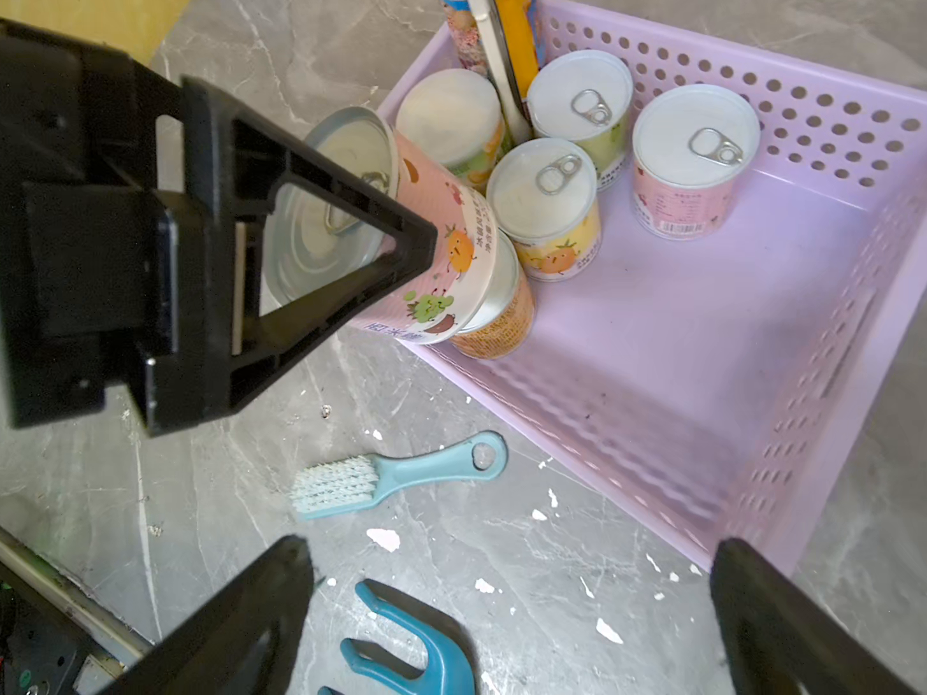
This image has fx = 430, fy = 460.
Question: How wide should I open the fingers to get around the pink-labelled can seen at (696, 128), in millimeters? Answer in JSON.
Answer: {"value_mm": 69}

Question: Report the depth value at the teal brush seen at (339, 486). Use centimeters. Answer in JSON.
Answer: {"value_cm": 30.7}

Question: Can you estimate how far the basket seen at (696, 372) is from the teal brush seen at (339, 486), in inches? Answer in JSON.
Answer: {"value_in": 10.2}

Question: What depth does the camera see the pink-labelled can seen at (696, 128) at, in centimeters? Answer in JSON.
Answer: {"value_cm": 27.9}

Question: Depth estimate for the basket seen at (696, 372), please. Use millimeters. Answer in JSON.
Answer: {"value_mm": 287}

